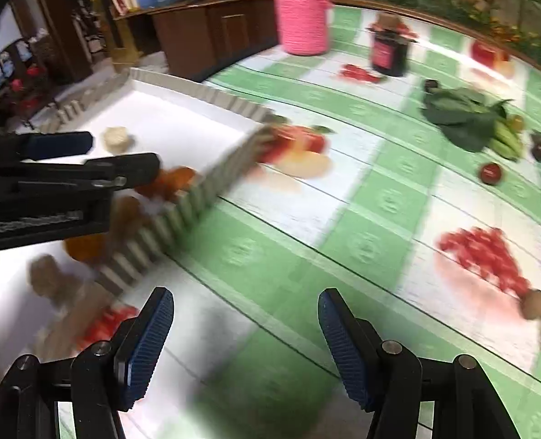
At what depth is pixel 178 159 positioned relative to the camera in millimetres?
231

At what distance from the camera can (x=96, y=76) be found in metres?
2.615

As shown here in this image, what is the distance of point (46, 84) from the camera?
2.062m

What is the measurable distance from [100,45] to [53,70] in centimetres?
98.3

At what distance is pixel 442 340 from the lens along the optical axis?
13.5 centimetres

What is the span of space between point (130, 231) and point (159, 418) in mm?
124

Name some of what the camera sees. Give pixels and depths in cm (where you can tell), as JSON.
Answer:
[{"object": "small dark red fruit", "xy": [491, 173]}, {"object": "greens", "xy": [465, 112], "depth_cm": 23.2}, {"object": "small brown fruit", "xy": [534, 304]}]

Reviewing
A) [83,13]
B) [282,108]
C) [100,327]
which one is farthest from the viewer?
[83,13]

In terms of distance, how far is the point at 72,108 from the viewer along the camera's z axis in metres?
0.245

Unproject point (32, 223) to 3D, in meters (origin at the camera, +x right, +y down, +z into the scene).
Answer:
(-0.080, 0.001, 0.070)

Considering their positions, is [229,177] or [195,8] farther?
[195,8]

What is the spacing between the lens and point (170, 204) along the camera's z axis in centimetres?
16.2

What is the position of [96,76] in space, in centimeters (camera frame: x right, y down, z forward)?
(-209.0, -178.4, 261.9)

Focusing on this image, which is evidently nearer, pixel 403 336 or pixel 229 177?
pixel 403 336

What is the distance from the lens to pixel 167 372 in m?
0.133

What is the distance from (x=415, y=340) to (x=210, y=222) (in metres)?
0.158

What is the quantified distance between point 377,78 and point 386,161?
17.7 cm

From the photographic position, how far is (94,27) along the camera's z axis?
2.859 meters
